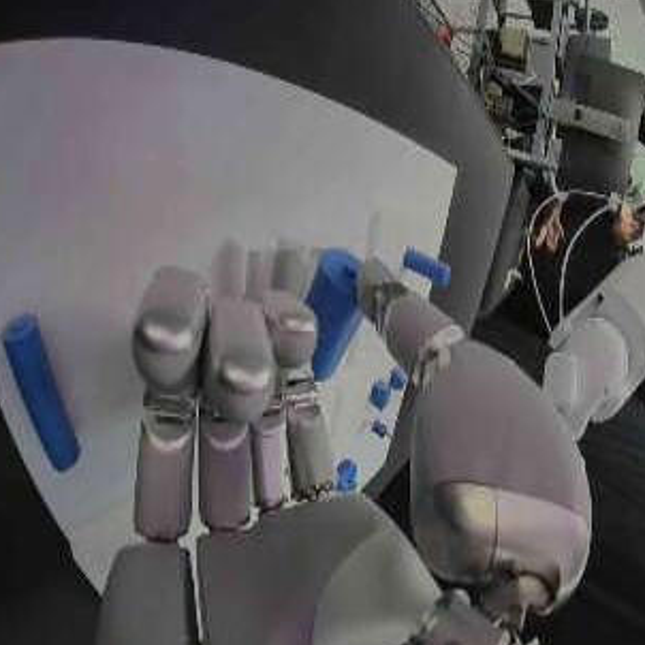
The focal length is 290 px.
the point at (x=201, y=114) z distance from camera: 10.1cm
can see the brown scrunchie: NO
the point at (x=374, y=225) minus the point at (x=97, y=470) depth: 9.8cm
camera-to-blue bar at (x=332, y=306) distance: 15.3cm
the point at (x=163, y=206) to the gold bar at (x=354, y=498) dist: not in frame
